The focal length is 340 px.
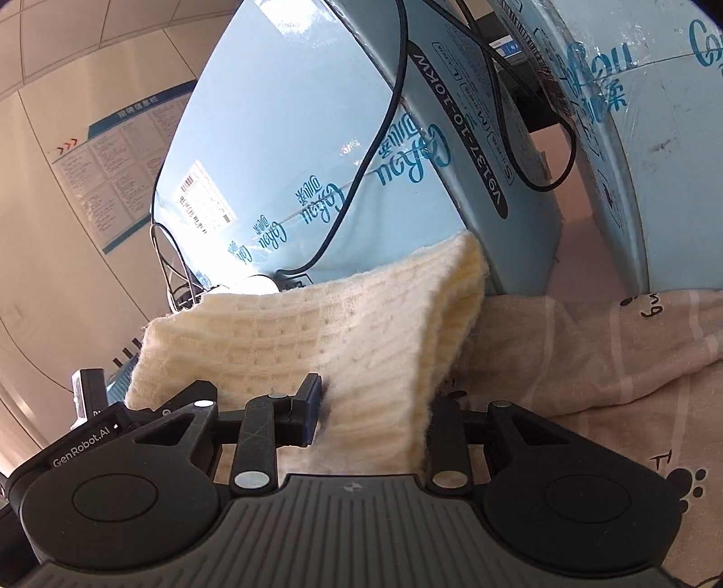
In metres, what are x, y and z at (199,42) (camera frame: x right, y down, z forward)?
(-1.175, -2.009, 1.839)

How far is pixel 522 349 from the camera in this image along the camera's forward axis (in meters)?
0.153

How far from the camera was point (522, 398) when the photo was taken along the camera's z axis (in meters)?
0.139

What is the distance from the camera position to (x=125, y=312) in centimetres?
150.1

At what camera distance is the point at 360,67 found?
13.5 cm

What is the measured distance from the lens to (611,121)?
0.086 meters

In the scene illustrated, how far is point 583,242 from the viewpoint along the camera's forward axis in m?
0.238

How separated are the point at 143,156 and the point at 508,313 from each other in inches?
84.50

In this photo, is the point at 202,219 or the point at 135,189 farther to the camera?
the point at 135,189

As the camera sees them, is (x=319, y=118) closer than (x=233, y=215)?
Yes

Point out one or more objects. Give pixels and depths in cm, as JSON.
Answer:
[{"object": "beige printed sheet", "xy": [610, 362], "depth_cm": 11.5}]

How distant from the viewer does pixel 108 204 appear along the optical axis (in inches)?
57.79

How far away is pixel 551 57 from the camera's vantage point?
0.336 feet

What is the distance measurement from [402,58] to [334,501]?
16.8 cm

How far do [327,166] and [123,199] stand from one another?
6.251 feet

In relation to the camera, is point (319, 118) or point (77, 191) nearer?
point (319, 118)

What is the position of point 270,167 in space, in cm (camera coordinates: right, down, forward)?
(-5.8, -9.8, 22.8)

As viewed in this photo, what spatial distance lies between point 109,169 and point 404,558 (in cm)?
215.1
